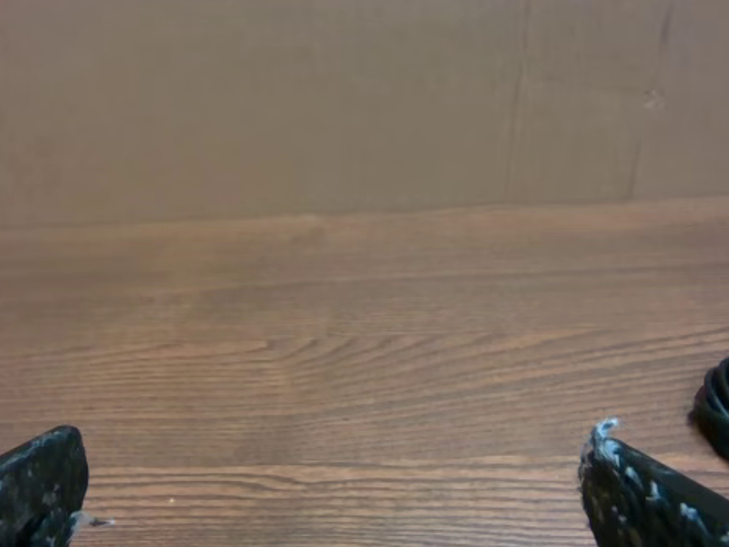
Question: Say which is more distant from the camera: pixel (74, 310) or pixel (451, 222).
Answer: pixel (451, 222)

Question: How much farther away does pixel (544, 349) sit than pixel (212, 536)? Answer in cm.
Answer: 12.1 cm

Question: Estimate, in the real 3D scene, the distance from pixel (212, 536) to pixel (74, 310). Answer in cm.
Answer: 29.0 cm

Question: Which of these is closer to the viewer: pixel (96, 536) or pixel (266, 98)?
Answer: pixel (96, 536)

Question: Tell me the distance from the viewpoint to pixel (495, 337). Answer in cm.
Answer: 40.0 cm

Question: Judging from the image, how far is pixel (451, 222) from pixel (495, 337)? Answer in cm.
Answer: 21.5 cm

